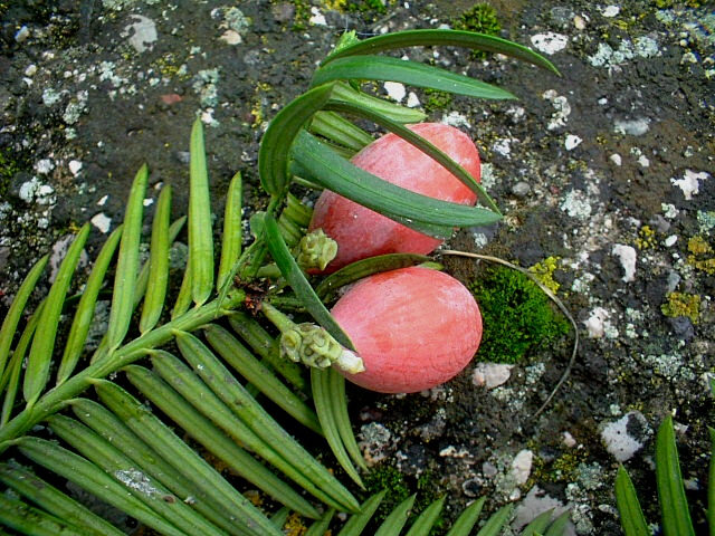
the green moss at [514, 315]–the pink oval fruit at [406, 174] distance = 3 centimetres.
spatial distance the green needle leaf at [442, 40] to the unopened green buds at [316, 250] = 3 centimetres.
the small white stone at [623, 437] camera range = 16 centimetres.
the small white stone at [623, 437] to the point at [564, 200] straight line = 4 centimetres.
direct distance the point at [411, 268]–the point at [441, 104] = 4 centimetres.
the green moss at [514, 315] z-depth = 17 centimetres.
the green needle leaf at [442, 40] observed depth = 13 centimetres.
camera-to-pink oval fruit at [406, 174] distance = 15 centimetres.
